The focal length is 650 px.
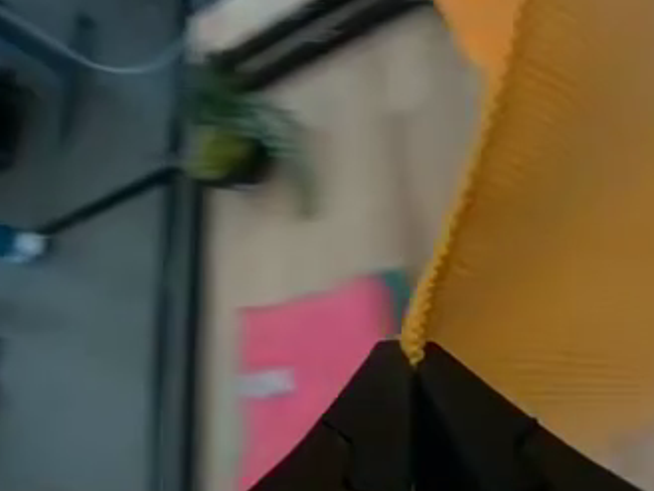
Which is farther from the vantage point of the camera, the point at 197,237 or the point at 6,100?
the point at 6,100

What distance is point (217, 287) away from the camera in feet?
2.341

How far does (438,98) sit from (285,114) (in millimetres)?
186

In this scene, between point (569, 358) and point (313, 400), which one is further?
point (313, 400)

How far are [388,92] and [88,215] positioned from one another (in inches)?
99.53

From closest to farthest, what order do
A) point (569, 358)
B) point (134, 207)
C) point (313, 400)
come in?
point (569, 358) < point (313, 400) < point (134, 207)

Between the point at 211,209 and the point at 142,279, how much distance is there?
1.848m

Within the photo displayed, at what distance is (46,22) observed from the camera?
3.653 metres

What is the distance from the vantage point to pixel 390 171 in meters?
0.623

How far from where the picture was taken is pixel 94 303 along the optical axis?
2638mm

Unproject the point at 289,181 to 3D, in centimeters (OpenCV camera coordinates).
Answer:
(-4.0, -6.8, 70.4)

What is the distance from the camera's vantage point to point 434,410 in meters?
0.080

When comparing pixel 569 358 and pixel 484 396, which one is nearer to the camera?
pixel 484 396

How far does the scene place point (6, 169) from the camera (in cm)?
358.2

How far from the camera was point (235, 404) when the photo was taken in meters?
0.635

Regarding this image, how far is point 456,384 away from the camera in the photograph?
86mm

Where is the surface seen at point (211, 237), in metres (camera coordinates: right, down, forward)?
(-0.131, -0.008, 0.748)

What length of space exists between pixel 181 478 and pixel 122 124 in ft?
8.768

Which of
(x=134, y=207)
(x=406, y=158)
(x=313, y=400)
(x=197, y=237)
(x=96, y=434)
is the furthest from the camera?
(x=134, y=207)

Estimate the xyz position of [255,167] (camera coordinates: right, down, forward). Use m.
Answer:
(-0.077, -0.084, 0.710)

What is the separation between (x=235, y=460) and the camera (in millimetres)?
613

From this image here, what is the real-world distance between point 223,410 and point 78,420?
2001 mm
